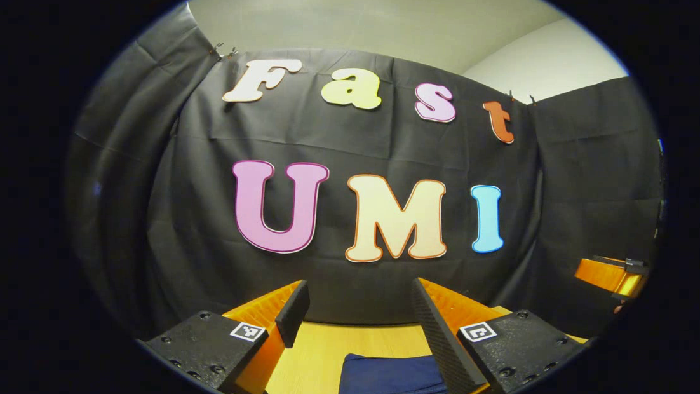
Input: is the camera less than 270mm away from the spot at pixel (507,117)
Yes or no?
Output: no
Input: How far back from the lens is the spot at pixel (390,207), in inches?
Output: Estimated at 23.4in.
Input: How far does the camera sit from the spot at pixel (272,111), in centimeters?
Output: It's 56.7cm away.
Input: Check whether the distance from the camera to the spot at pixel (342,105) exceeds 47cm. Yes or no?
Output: yes
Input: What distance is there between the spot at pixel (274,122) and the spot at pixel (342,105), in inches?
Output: About 8.8in apart.
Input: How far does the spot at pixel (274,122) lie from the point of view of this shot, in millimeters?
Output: 570mm.
